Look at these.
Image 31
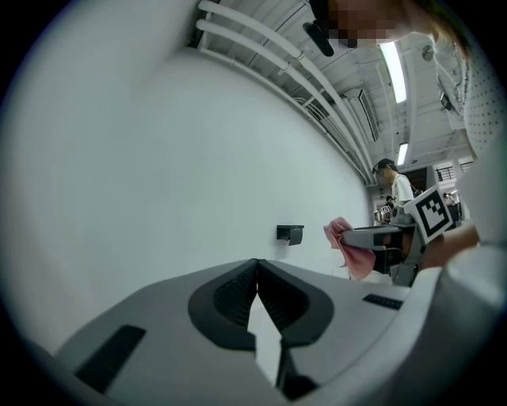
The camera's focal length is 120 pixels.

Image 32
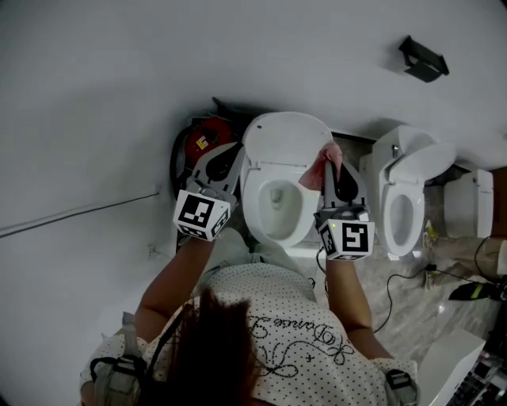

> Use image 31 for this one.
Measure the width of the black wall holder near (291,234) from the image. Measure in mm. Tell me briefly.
About 177 millimeters across.
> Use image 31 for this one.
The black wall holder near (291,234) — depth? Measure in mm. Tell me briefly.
Looks like 734 millimeters.
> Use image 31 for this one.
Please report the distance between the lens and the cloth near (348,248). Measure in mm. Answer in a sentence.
It's roughly 166 millimeters from the lens.
